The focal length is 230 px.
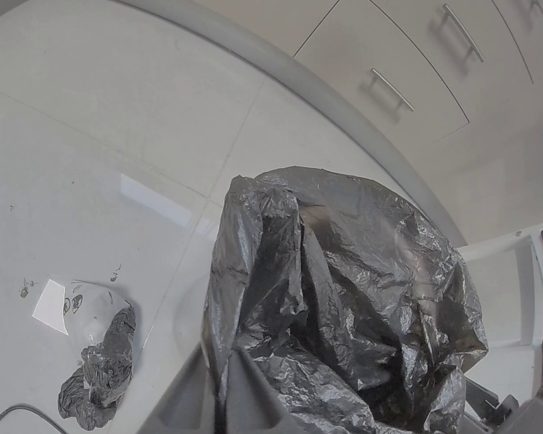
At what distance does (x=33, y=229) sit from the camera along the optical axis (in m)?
0.20

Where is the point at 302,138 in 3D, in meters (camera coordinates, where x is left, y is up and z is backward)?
(-0.087, 0.206, -0.594)

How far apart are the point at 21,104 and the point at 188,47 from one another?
0.43m

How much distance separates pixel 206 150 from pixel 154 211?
0.533ft

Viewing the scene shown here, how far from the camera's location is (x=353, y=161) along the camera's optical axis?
2.334 ft

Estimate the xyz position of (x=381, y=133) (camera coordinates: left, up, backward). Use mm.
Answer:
(-352, 256, -682)

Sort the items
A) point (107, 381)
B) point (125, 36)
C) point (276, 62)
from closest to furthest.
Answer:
1. point (107, 381)
2. point (125, 36)
3. point (276, 62)

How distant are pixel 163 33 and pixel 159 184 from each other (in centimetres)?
46.1

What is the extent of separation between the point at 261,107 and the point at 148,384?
614 millimetres

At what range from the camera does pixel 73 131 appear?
27.3 centimetres

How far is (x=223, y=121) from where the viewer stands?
460 mm

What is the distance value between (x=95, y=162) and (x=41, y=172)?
89mm

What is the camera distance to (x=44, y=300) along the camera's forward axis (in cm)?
19.0

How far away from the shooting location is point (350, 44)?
1.488 feet

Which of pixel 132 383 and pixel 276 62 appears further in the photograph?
pixel 276 62

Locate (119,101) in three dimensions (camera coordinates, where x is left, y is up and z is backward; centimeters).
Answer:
(27.5, 22.7, -33.7)

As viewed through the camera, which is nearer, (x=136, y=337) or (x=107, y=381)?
(x=107, y=381)

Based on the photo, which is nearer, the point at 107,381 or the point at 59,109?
the point at 107,381

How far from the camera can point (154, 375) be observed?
9.69 inches

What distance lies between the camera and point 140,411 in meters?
0.22

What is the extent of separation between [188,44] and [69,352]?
714 millimetres

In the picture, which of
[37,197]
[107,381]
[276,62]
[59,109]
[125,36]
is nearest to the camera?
[107,381]

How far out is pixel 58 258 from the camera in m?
0.22
